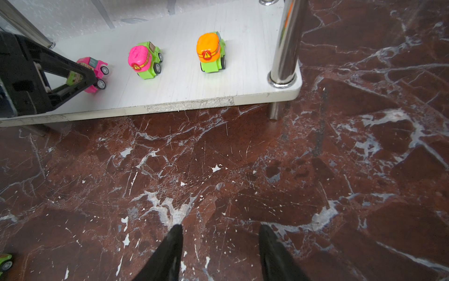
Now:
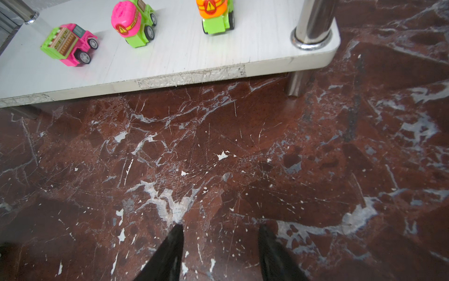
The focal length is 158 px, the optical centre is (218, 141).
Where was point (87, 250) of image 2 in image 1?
[93, 255]
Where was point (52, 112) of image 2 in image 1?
[61, 130]
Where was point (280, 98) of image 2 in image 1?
[263, 121]
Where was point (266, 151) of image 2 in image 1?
[252, 164]
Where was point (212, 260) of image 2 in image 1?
[207, 257]
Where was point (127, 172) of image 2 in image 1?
[132, 183]
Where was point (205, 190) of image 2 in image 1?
[201, 197]
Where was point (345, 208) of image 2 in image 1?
[314, 210]
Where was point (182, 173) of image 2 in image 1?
[181, 183]
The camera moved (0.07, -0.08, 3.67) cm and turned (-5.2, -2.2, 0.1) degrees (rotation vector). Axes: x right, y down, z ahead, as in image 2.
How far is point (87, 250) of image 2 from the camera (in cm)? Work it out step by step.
Match in image 1: (93, 255)
Lens distortion: small, but non-square pixels can throw off triangulation
Depth: about 18.4 cm
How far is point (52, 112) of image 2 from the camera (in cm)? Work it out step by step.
Match in image 1: (61, 130)
Lens distortion: small
Corrected for the turn = (61, 130) rotated by (5.2, 2.2, -0.1) degrees = (71, 116)
Disparity in x = 71 - 52 = 19 px
Pixels from centre = 71 - 218 = -147 px
Depth = (focal length * move right - pixels from centre * move ahead) / disparity = (158 * 0.07 - (-147) * 3.67) / 19 = (11.06 - (-539.49)) / 19 = 550.55 / 19 = 29.0 cm
